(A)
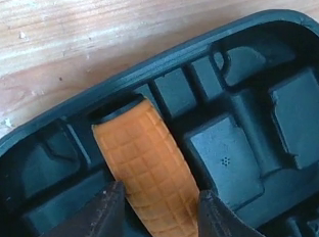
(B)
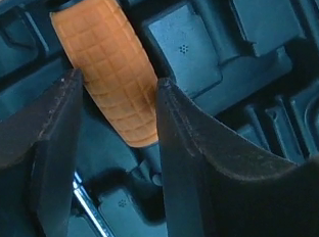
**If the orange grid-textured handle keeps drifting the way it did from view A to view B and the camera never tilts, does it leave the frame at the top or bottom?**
top

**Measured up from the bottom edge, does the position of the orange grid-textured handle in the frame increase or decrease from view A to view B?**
increase

